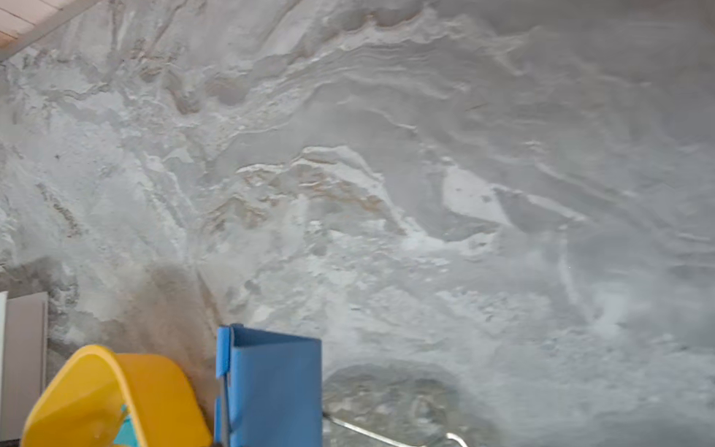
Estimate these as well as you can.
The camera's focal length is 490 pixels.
How far away from the viewer does point (624, 196) sit?
[A] 111.7 cm
[B] 51.0 cm
[C] 23.3 cm
C
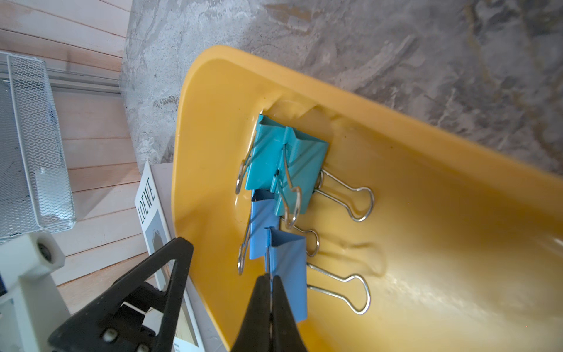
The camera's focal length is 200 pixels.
How far away from the viewer does point (455, 48) sit?
[A] 5.4 cm
[B] 8.5 cm
[C] 13.5 cm
B
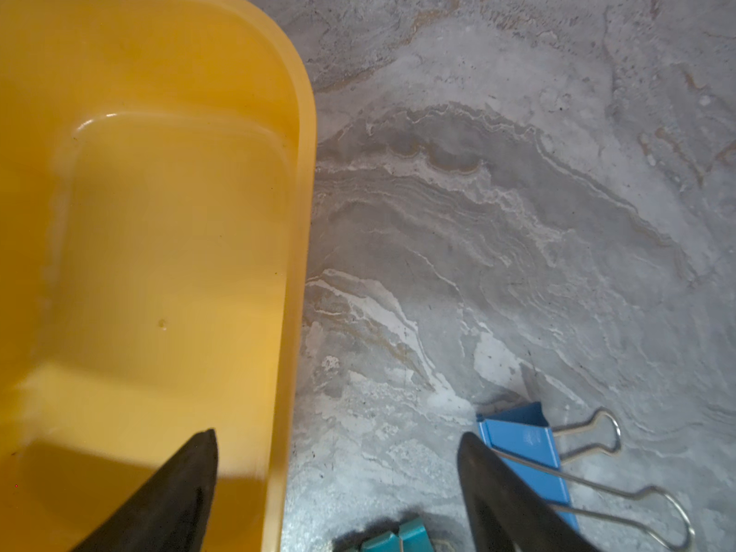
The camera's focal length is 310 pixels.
How far away from the viewer does point (246, 23) sit?
[A] 3.0 cm
[B] 17.5 cm
[C] 9.7 cm
[D] 5.4 cm
C
